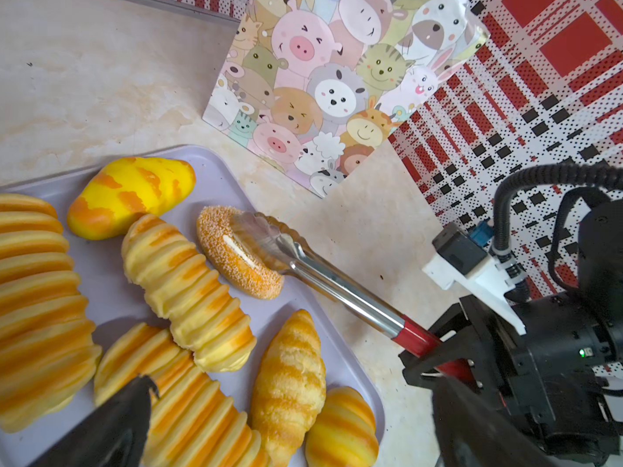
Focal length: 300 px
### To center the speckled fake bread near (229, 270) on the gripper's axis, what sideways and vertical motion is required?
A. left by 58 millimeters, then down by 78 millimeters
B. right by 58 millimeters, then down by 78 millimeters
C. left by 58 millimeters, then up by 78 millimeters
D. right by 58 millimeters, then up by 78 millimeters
A.

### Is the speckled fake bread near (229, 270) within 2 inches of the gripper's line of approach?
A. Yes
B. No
B.

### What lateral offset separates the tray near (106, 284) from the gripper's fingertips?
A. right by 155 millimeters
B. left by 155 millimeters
B.

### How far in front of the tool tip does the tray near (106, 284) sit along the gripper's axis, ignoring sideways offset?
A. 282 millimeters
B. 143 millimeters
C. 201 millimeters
B.

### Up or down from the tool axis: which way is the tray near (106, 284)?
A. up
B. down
B.

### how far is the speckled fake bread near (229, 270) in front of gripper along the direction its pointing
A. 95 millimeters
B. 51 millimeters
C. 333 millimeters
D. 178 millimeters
D.

